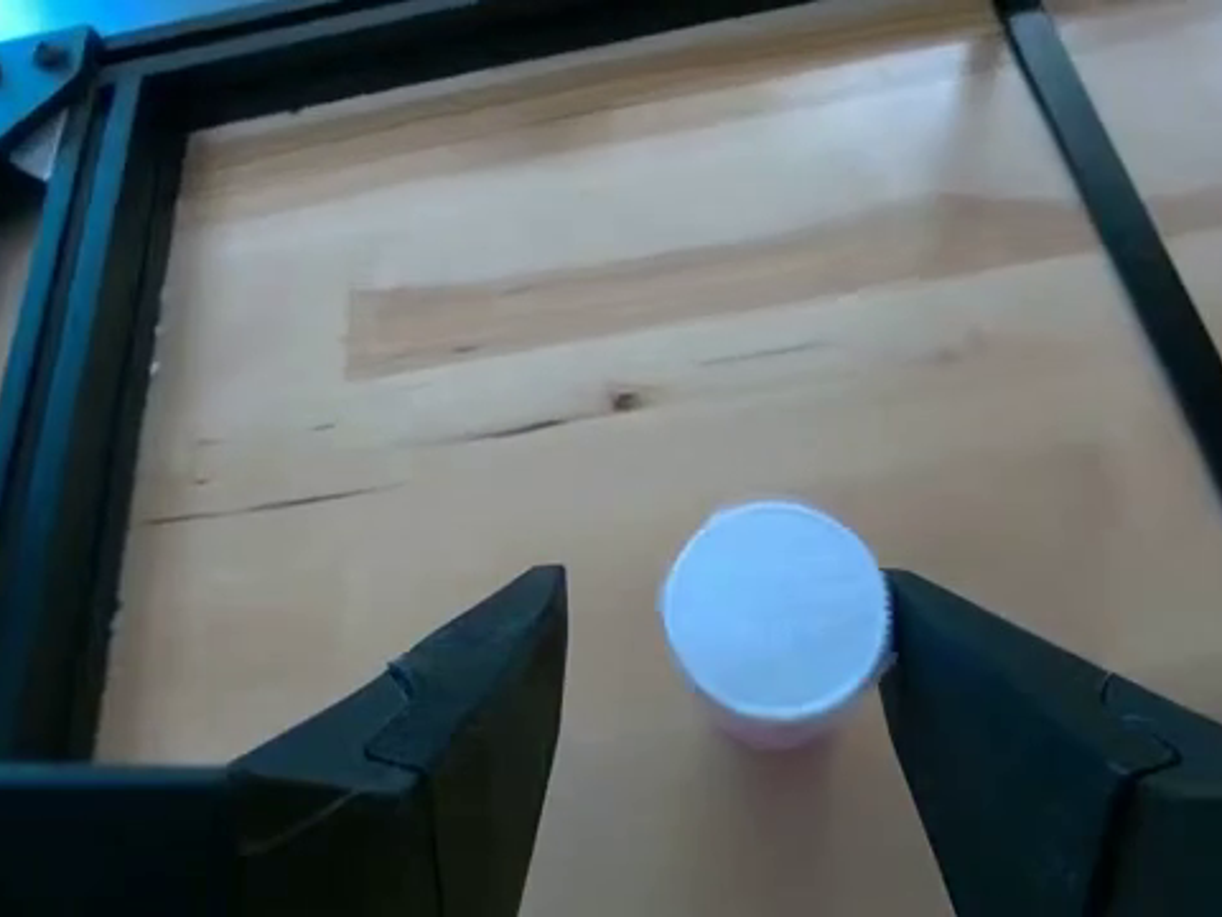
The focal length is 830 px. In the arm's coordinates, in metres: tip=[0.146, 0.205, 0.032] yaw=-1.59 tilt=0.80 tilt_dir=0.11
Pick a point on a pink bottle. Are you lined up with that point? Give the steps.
Pink bottle: pixel (775, 627)
Spot straight below the gripper: (747, 675)
Offset right in the picture ≈ 0.005 m
Offset up in the picture ≈ -0.005 m, after correcting for the viewing angle (in raw pixels, the point is above the landing spot)
Picture right, in the arm's axes = (cos(yaw), sin(yaw)) = (cos(-1.59), sin(-1.59)) = (-0.019, -1.000)
Picture up, in the arm's axes = (-sin(yaw), cos(yaw)) = (1.000, -0.019)
Move = offset right * picture right + offset up * picture up = 0.005 * (-0.019, -1.000) + (-0.005) * (1.000, -0.019) = (-0.005, -0.005) m
Goal = tip + move = (0.146, 0.205) + (-0.005, -0.005) = (0.141, 0.200) m
Length of the move = sqrt((-0.005)^2 + (-0.005)^2) = 0.007 m
Lined up (within 0.02 m)? 0.007 < 0.02, so yes
